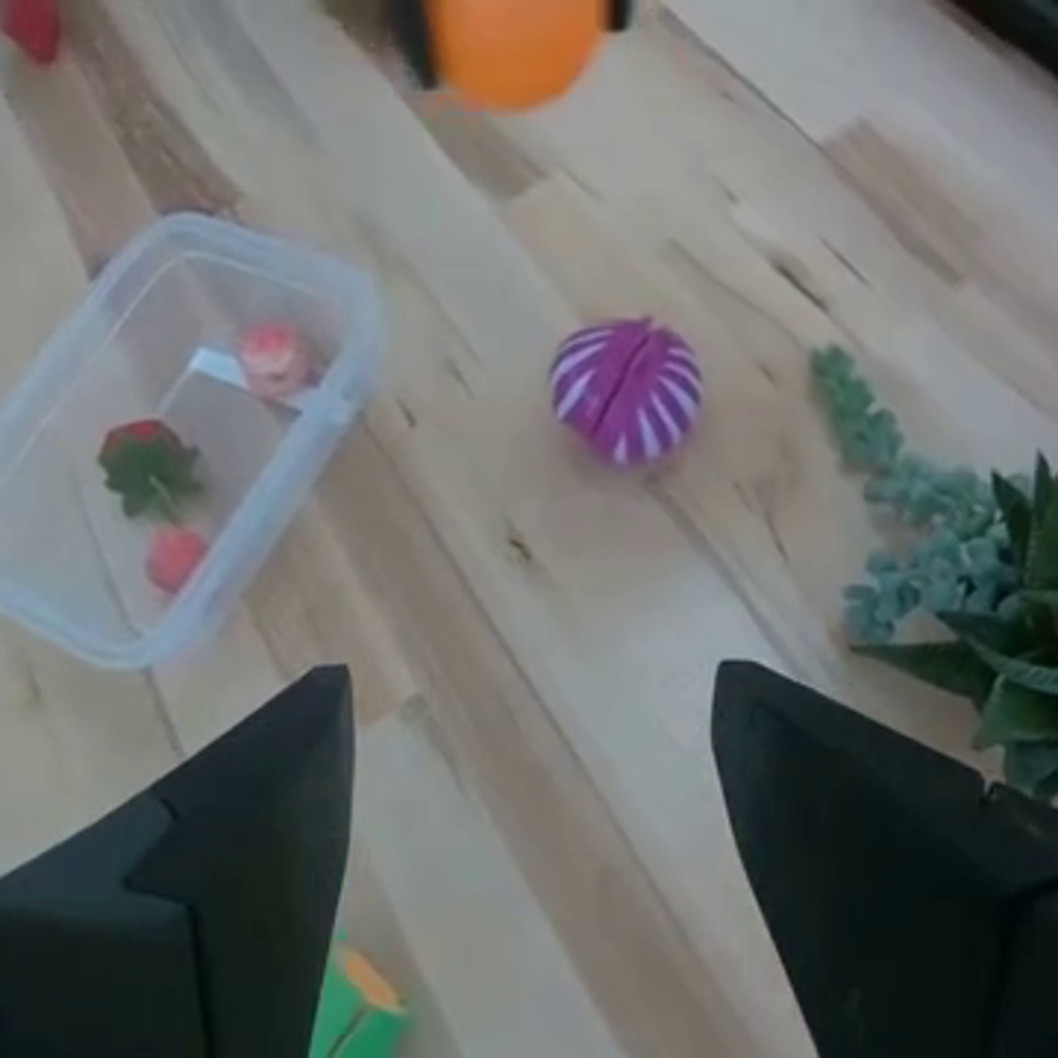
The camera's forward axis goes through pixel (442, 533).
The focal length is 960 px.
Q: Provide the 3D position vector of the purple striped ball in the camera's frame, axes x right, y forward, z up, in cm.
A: 6.3, 33.3, 5.8
